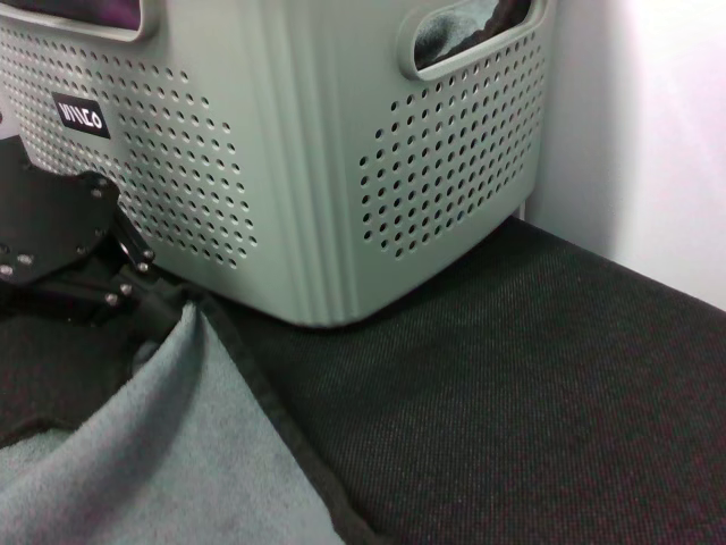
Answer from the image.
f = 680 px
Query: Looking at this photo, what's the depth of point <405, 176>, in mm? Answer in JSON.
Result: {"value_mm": 333}
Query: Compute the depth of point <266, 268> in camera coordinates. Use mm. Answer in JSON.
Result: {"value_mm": 347}
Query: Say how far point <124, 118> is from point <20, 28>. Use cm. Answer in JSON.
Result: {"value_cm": 8.4}
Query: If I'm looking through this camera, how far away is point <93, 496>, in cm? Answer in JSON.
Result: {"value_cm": 26.6}
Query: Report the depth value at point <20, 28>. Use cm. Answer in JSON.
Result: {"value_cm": 37.4}
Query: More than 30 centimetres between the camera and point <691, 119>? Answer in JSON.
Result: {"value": true}
